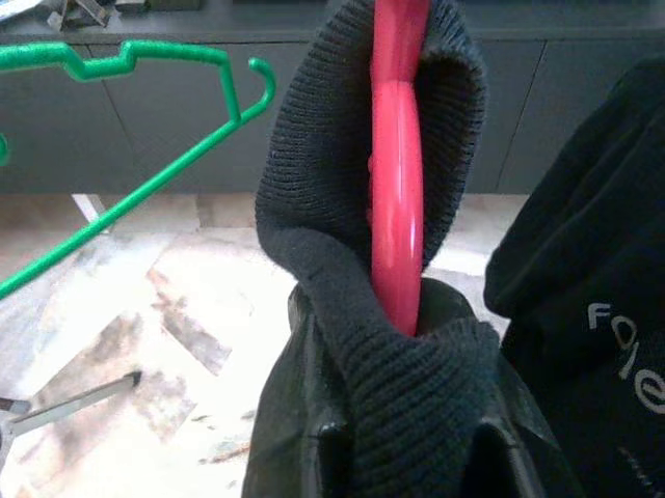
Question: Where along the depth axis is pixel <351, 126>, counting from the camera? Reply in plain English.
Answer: Close to 9.0 centimeters.

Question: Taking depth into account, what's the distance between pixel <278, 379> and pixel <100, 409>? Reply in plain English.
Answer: Best guess: 92.5 centimeters.

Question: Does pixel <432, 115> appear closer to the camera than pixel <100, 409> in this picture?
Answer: Yep.

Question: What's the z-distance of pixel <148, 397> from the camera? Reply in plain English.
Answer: The depth is 83.5 centimeters.

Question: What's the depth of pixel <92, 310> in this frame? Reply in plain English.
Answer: It's about 96.6 centimeters away.

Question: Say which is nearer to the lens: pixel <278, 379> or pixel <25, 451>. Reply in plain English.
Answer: Pixel <278, 379> is the nearer one.

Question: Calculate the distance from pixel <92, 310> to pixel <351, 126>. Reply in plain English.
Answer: The distance is about 105.5 centimeters.

